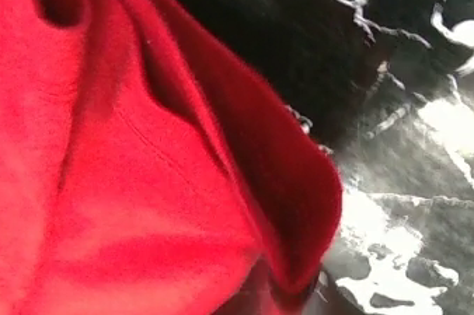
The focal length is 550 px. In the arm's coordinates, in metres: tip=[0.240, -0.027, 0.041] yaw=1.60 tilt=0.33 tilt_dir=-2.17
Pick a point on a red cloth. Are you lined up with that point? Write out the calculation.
Red cloth: pixel (70, 172)
Where the gripper would land: (289, 263)
Offset right in the picture ≈ -0.080 m
Offset up in the picture ≈ 0.002 m
Picture right, in the arm's axes = (cos(yaw), sin(yaw)) = (cos(1.60), sin(1.60)) = (-0.029, 1.000)
Picture up, in the arm's axes = (-sin(yaw), cos(yaw)) = (-1.000, -0.029)
Move = offset right × picture right + offset up × picture up = -0.080 × (-0.029, 1.000) + 0.002 × (-1.000, -0.029) = (0.000, -0.080) m
New position = tip + move = (0.240, -0.027) + (0.000, -0.080) = (0.240, -0.107) m
Distance to move = √(0.000² + (-0.080)²) = 0.080 m
Lined up (within 0.02 m)? 0.080 ≥ 0.02, so no
